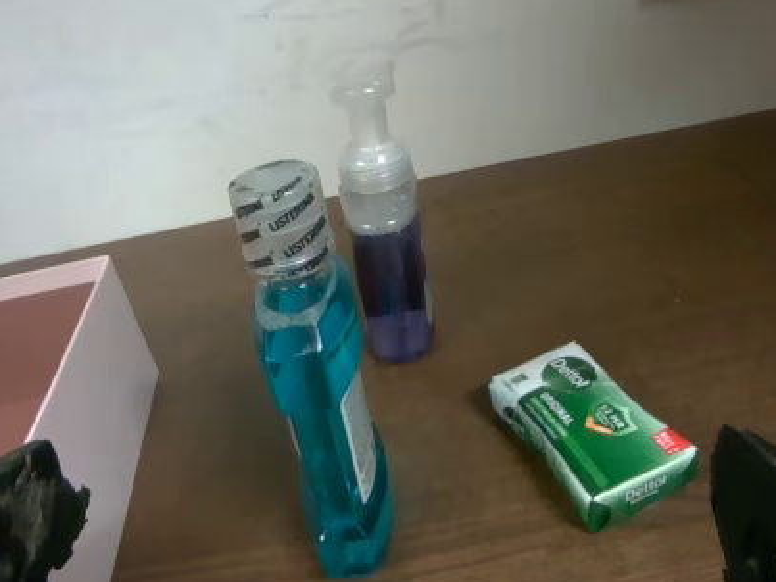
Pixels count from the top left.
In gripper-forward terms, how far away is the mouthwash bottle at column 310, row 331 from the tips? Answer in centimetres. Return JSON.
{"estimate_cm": 10.9}

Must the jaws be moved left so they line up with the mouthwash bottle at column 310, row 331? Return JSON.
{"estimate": true}

